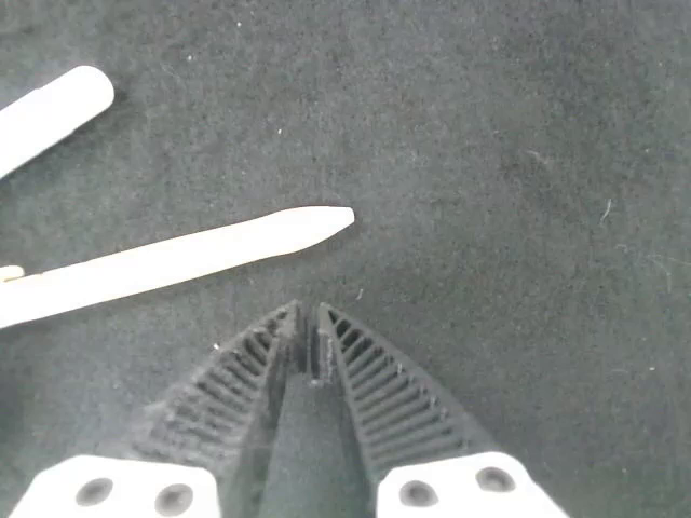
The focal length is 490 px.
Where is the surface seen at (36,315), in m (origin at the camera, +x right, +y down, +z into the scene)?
(-0.076, 0.016, 0.124)

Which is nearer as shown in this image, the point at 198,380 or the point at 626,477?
the point at 198,380

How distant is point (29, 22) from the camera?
0.13m

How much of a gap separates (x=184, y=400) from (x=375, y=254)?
6.6 centimetres

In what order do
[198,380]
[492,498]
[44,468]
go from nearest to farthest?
[492,498] < [198,380] < [44,468]

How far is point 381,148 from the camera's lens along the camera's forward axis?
138mm

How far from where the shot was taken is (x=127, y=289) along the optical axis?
12.5cm

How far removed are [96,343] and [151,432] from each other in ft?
0.19

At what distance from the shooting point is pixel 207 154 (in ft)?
0.44

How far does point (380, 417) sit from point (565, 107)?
10.5 cm

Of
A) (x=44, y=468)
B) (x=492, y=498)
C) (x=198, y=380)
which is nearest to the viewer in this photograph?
(x=492, y=498)

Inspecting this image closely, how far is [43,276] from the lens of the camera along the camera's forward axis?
0.404 feet

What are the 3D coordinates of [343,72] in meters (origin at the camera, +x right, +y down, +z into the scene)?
(0.001, -0.051, 0.137)

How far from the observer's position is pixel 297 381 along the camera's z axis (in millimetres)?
133

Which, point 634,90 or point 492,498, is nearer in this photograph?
point 492,498

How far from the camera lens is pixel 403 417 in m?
0.09

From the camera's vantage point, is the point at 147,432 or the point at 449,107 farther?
the point at 449,107

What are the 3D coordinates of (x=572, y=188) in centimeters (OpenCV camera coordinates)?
(6.7, -1.9, 14.1)

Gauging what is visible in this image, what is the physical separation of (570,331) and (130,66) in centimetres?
14.3

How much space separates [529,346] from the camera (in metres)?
0.14

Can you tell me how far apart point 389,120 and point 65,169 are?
8.9 centimetres

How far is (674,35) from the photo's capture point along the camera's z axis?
5.66 inches

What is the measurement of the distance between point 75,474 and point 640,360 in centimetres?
14.2
